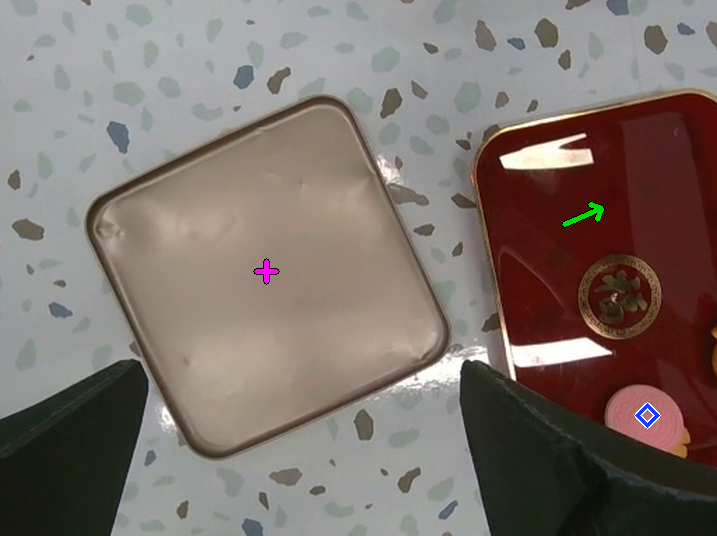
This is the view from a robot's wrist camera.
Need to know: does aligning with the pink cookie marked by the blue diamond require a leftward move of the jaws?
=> No
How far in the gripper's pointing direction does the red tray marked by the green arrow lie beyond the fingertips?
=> 18.7 centimetres
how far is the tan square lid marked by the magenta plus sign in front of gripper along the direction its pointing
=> 15.8 centimetres
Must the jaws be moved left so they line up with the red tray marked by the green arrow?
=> No
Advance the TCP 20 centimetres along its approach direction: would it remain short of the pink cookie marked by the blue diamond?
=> No
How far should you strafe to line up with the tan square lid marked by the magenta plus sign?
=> Left by 3.2 centimetres
